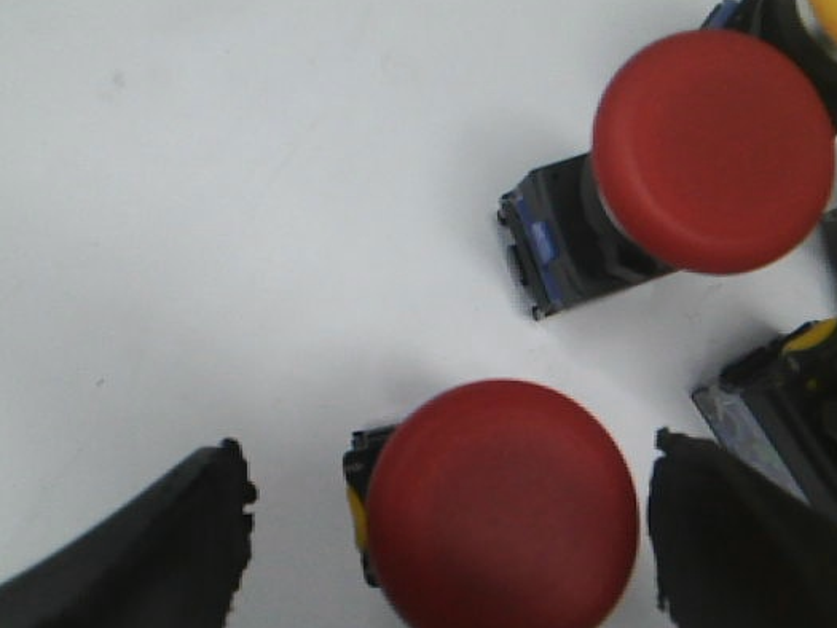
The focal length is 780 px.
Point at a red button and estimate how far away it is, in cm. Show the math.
Position in the image: (501, 504)
Edges: (369, 522), (636, 522)
Size in pixels = 636 - 369 = 267 px
Actual size ≈ 3.7 cm
Distance from the camera = focal length * actual size / size in pixels = 780 * 3.7 / 267 = 10.8 cm
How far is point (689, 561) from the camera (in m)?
0.107
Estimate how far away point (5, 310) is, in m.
0.173
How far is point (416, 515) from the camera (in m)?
0.105
